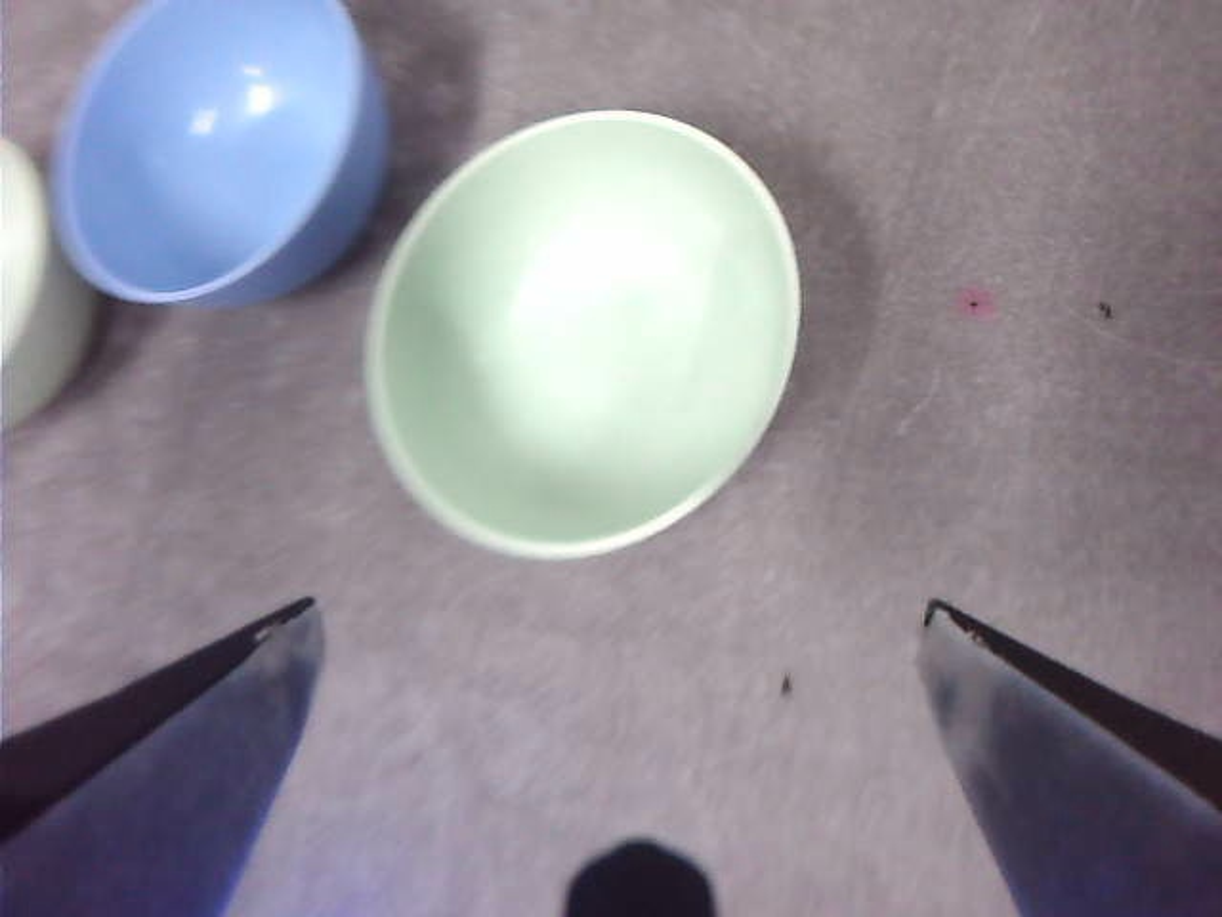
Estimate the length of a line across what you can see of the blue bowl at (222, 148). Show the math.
Real span ≈ 13.3 cm
Opposite edges: (56, 152), (386, 152)
Span in pixels = 386 - 56 = 330 px
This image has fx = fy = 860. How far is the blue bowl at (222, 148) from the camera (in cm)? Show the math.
Distance = focal length · real span / span in pixels = 860 · 13.3 / 330 = 34.7 cm
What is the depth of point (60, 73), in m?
0.428
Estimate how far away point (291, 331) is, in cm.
35.4
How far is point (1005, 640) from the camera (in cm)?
9.6
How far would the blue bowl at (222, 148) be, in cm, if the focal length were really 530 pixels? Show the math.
Distance = focal length · real span / span in pixels = 530 · 13.3 / 330 = 21.4 cm
